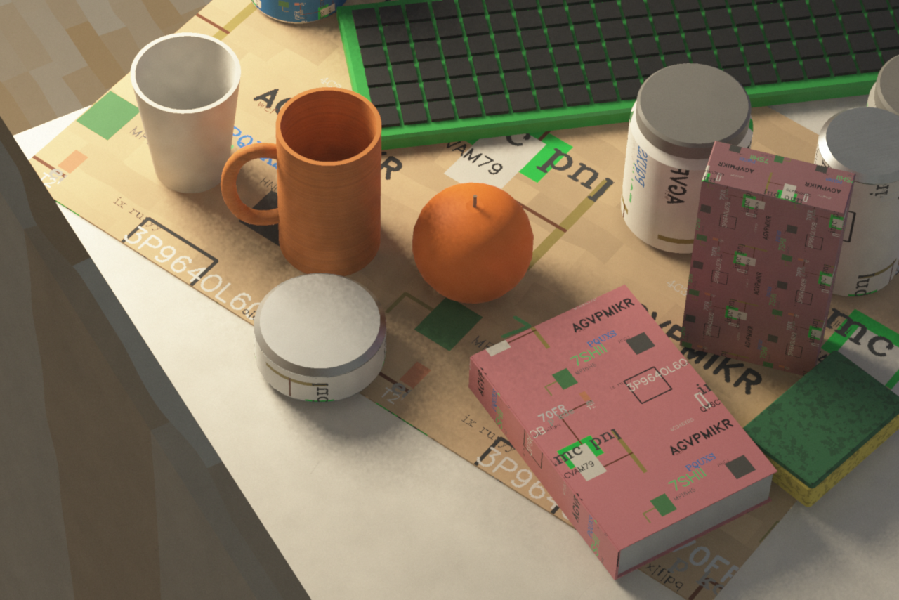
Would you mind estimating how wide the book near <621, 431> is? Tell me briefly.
I'd put it at 0.12 m.
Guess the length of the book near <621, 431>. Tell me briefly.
Maybe 0.18 m.
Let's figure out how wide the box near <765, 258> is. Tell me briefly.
Looks like 0.09 m.
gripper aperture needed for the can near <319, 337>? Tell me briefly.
I'd estimate 0.08 m.
